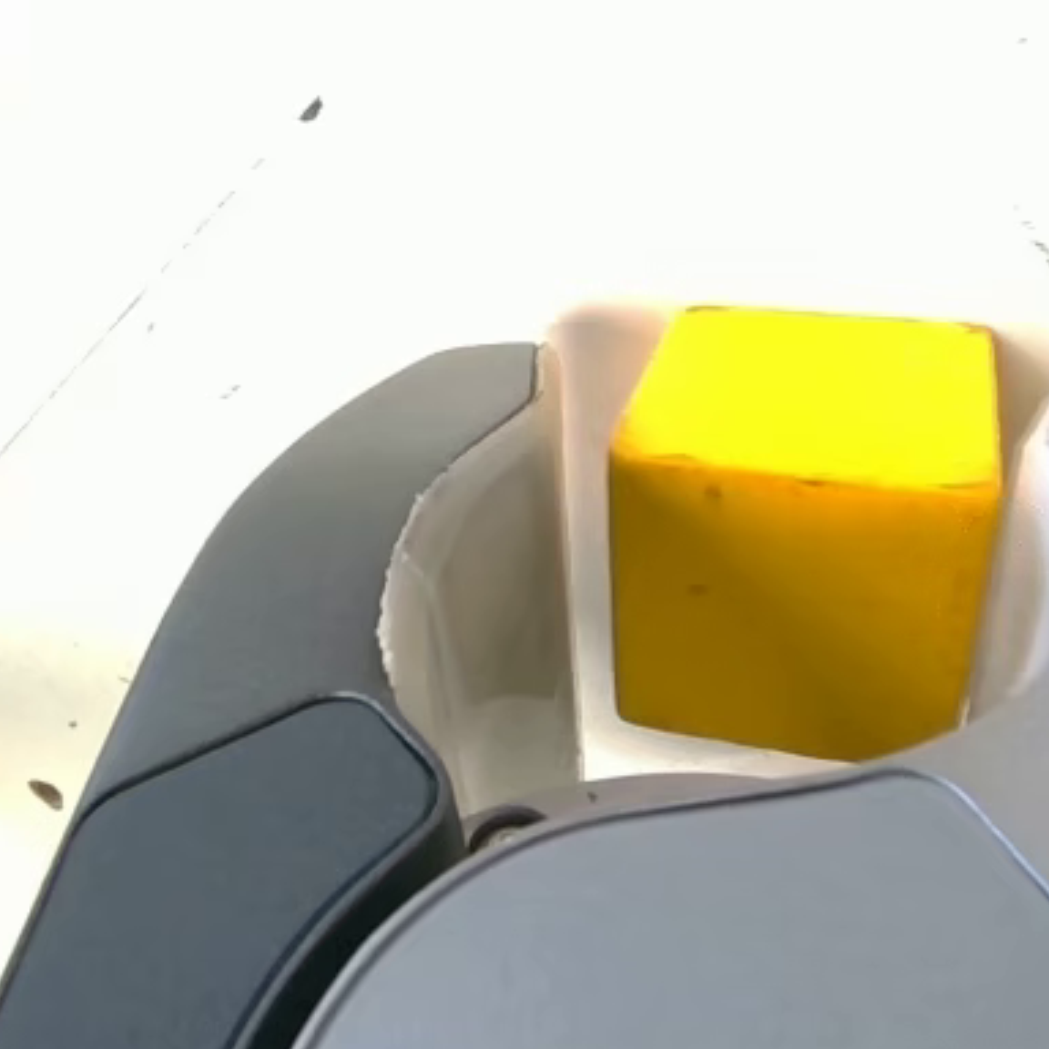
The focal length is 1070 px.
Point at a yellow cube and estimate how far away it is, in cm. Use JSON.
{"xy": [807, 531], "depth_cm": 10.9}
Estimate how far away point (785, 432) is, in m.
0.113
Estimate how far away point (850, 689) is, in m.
0.115
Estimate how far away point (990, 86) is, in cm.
12.1
